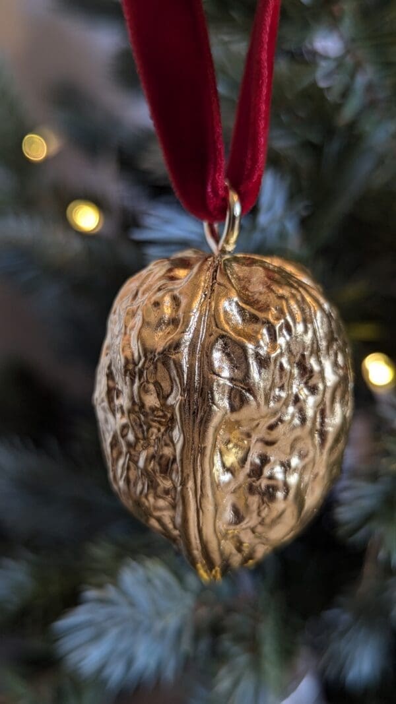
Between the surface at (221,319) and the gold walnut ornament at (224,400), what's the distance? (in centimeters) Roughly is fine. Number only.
1
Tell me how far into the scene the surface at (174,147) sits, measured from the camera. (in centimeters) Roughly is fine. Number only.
11
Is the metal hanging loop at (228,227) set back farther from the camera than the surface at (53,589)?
no
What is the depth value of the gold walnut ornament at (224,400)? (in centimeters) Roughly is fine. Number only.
10
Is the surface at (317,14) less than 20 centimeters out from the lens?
yes
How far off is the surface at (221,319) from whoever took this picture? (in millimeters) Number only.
102
